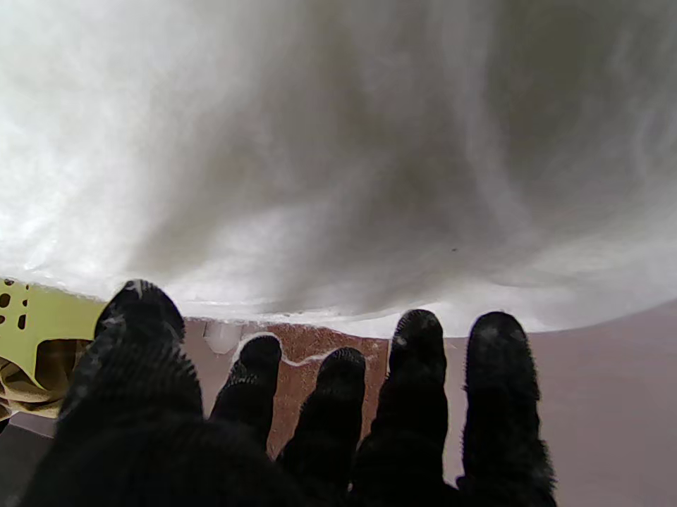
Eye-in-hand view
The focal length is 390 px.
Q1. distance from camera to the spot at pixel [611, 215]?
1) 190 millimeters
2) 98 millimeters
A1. 2

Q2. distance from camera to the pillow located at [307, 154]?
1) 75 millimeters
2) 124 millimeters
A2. 1

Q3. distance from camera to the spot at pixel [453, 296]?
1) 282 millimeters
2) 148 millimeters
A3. 2

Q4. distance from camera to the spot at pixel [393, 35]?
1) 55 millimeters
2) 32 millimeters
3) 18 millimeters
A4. 1

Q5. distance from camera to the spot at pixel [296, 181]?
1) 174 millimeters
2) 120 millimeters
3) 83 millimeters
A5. 3

